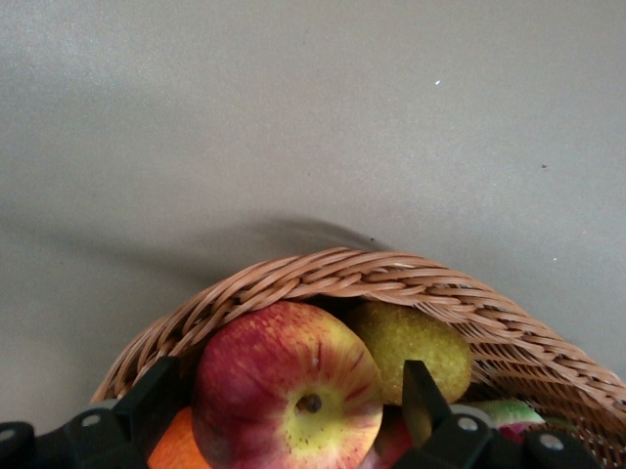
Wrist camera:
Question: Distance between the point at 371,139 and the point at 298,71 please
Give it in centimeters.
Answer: approx 5.2 centimeters

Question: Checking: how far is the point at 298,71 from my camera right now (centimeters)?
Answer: It's 19.5 centimeters away.

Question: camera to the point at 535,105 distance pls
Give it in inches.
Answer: Approximately 8.4 inches.

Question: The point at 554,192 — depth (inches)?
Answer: That's 9.0 inches.

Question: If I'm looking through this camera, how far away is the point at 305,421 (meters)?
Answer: Roughly 0.127 meters.

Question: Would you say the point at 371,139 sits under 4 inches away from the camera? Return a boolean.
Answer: false

